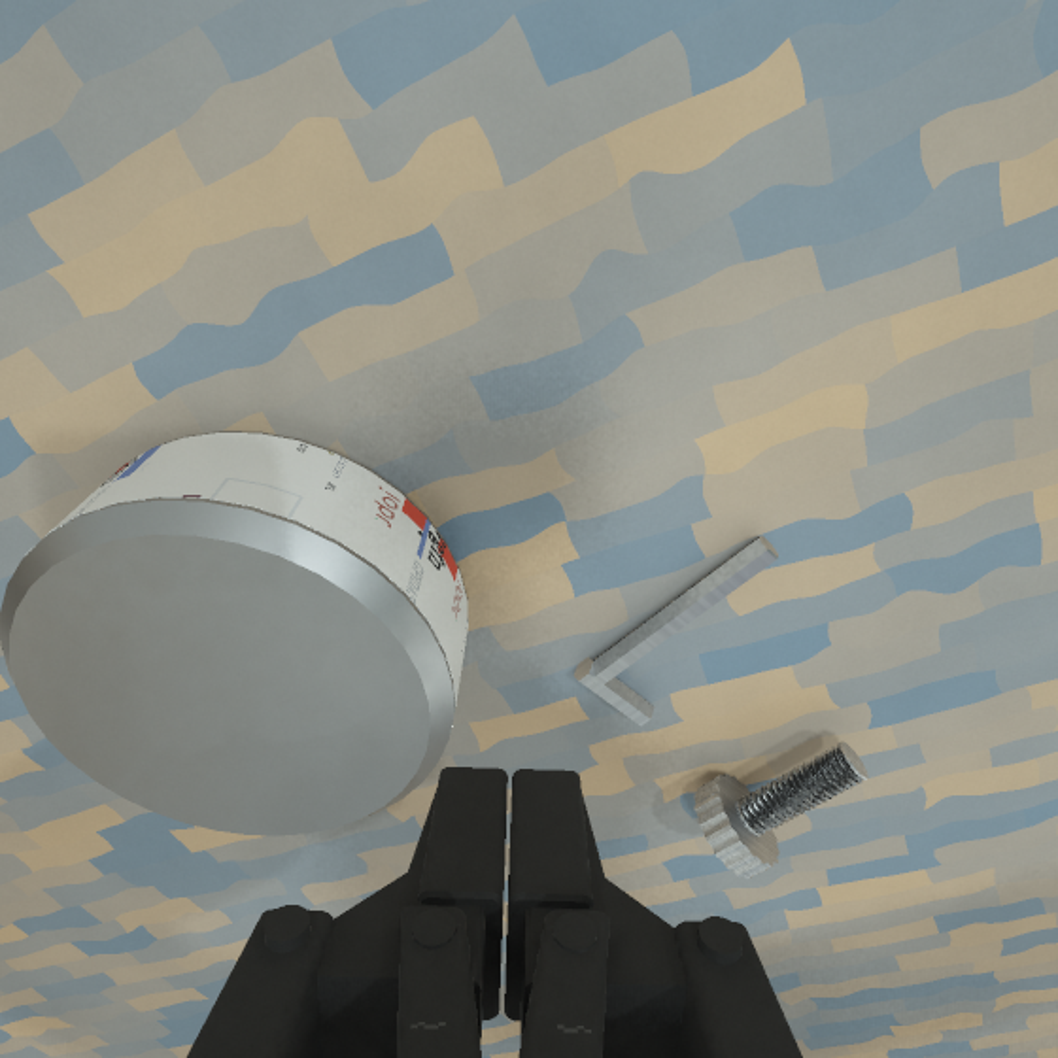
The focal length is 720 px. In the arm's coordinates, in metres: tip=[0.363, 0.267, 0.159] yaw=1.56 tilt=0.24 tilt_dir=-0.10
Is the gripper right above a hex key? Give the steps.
Hex key: at (667, 624)
Spot straight below the gripper: (523, 569)
Error right in the image ≈ 0.032 m
Error up in the image ≈ -0.009 m
Image right, in the arm's axes = (cos(yaw), sin(yaw)) = (cos(1.56), sin(1.56)) = (0.011, 1.000)
Image up, in the arm's axes = (-sin(yaw), cos(yaw)) = (-1.000, 0.011)
Move = error right · image right + error up · image up = 0.032 · (0.011, 1.000) + (-0.009) · (-1.000, 0.011) = (0.009, 0.032) m
Target = tip + move = (0.363, 0.267) + (0.009, 0.032) = (0.372, 0.299) m
Distance to move = √(0.009² + 0.032²) = 0.033 m
Lined up (within 0.02 m)? 0.033 ≥ 0.02, so no
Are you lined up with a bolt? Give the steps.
Bolt: at (777, 802)
Spot straight below the gripper: (523, 569)
Error right in the image ≈ 0.065 m
Error up in the image ≈ -0.055 m
Image right, in the arm's axes = (cos(yaw), sin(yaw)) = (cos(1.56), sin(1.56)) = (0.011, 1.000)
Image up, in the arm's axes = (-sin(yaw), cos(yaw)) = (-1.000, 0.011)
Move = error right · image right + error up · image up = 0.065 · (0.011, 1.000) + (-0.055) · (-1.000, 0.011) = (0.056, 0.064) m
Target = tip + move = (0.363, 0.267) + (0.056, 0.064) = (0.419, 0.331) m
Distance to move = √(0.056² + 0.064²) = 0.085 m
Lined up (within 0.02 m)? 0.085 ≥ 0.02, so no
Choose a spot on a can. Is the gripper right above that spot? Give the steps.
Can: at (242, 635)
Spot straight below the gripper: (523, 569)
Error right in the image ≈ -0.048 m
Error up in the image ≈ 0.007 m (measured parallel to the ground, though from here the point appears below the landing spot)
Image right, in the arm's axes = (cos(yaw), sin(yaw)) = (cos(1.56), sin(1.56)) = (0.011, 1.000)
Image up, in the arm's axes = (-sin(yaw), cos(yaw)) = (-1.000, 0.011)
Move = error right · image right + error up · image up = -0.048 · (0.011, 1.000) + 0.007 · (-1.000, 0.011) = (-0.008, -0.048) m
Target = tip + move = (0.363, 0.267) + (-0.008, -0.048) = (0.355, 0.219) m
Distance to move = √((-0.008)² + (-0.048)²) = 0.049 m
Lined up (within 0.02 m)? 0.049 ≥ 0.02, so no
